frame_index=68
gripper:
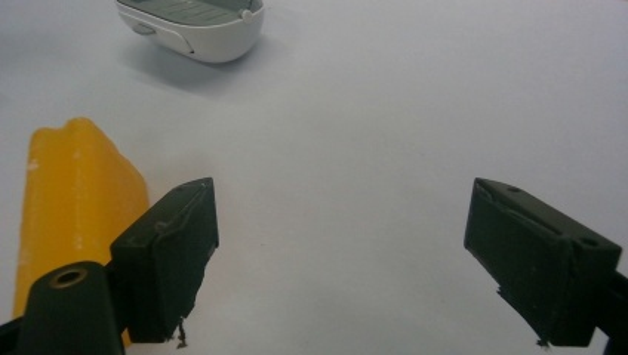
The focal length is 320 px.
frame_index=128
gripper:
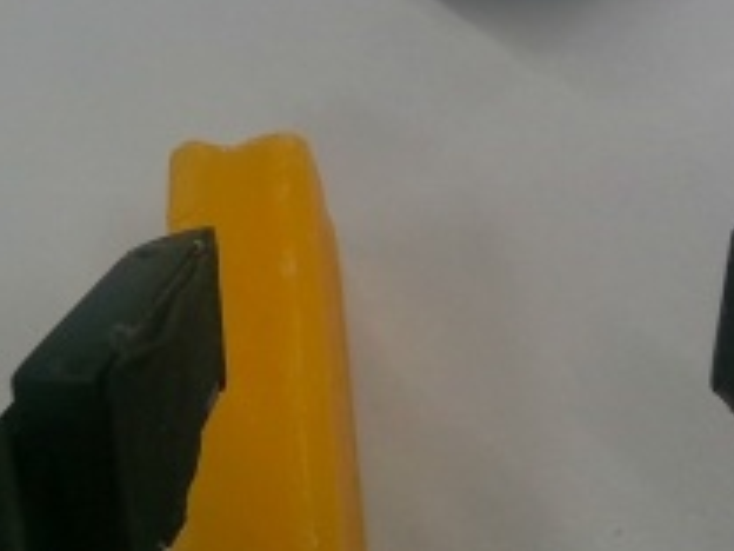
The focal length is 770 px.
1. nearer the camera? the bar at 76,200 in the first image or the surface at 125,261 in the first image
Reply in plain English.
The surface at 125,261 in the first image is in front.
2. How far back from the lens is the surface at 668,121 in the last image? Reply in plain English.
22.1 cm from the camera.
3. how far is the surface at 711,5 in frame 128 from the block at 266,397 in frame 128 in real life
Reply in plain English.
I'd say 19.2 cm.
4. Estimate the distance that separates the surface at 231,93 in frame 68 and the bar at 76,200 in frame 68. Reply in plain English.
Somewhere around 15.6 cm.
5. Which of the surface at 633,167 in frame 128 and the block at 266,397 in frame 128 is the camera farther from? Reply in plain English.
The surface at 633,167 in frame 128.
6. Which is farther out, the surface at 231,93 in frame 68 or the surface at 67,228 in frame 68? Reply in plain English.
It would be the surface at 231,93 in frame 68.
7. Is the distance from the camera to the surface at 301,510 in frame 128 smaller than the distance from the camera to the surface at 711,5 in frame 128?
Yes
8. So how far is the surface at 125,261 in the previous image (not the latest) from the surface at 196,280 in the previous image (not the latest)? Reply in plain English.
About 2.0 cm apart.
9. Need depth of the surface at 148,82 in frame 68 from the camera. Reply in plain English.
28.7 cm or so.
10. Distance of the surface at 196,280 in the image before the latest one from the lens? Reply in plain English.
It's roughly 7.9 cm from the lens.
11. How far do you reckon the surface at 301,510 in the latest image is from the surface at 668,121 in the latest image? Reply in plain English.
About 15.9 cm, straight-line.
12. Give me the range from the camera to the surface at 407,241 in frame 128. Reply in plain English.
The camera is 21.7 cm from the surface at 407,241 in frame 128.
